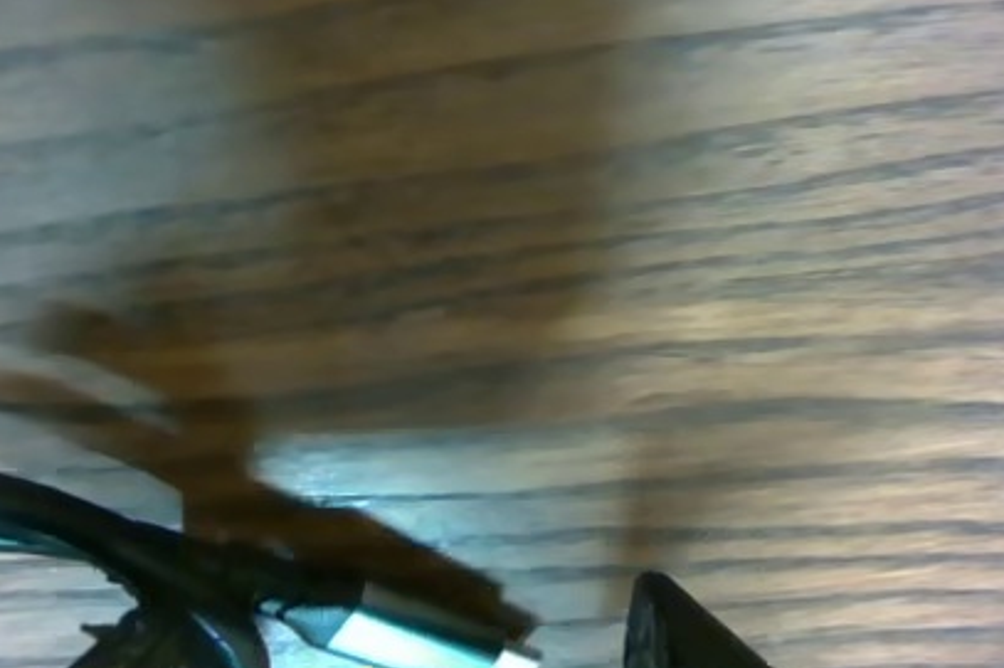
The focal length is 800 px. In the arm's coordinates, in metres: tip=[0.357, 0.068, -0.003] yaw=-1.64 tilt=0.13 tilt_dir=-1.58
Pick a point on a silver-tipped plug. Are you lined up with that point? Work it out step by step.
Silver-tipped plug: at (420, 639)
Where the gripper would land: (441, 600)
Gap right in the picture ≈ -0.003 m
Gap up in the picture ≈ -0.004 m
Picture right, in the arm's axes = (cos(yaw), sin(yaw)) = (cos(-1.64), sin(-1.64)) = (-0.069, -0.998)
Picture up, in the arm's axes = (-sin(yaw), cos(yaw)) = (0.998, -0.069)
Move = gap right · picture right + gap up · picture up = -0.003 · (-0.069, -0.998) + (-0.004) · (0.998, -0.069) = (-0.004, 0.003) m
New position = tip + move = (0.357, 0.068) + (-0.004, 0.003) = (0.353, 0.071) m
Length of the move = √((-0.004)² + 0.003²) = 0.005 m
Lined up (within 0.02 m)? 0.005 < 0.02, so yes
